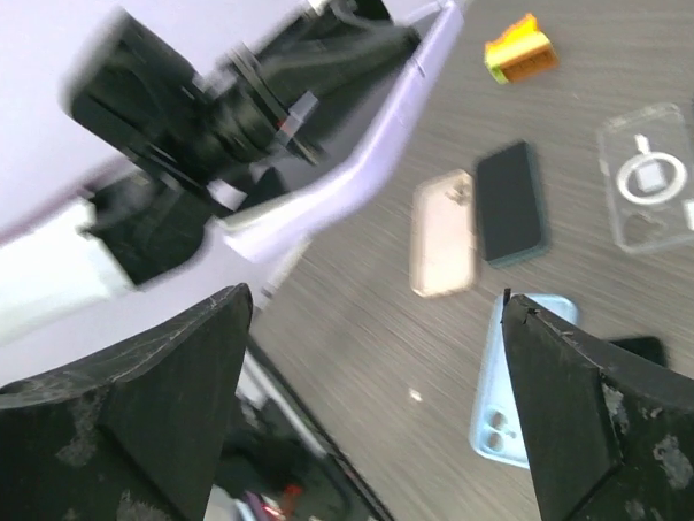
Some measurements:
How far past the fingertips, in the pointing direction, is the cream phone case at (442, 232)? Measure in millimetres. Use a full sentence.
Along the tool axis, the cream phone case at (442, 232) sits beyond the tool tip by 305 mm.
does the blue case at (493, 435) fall within 730 mm of gripper tips
yes
What side-to-side motion aligns the claw with the cream phone case at (442, 232)? Measure in millimetres. Use a full sentence.
Measured left/right from the fingertips, the cream phone case at (442, 232) sits 72 mm right.
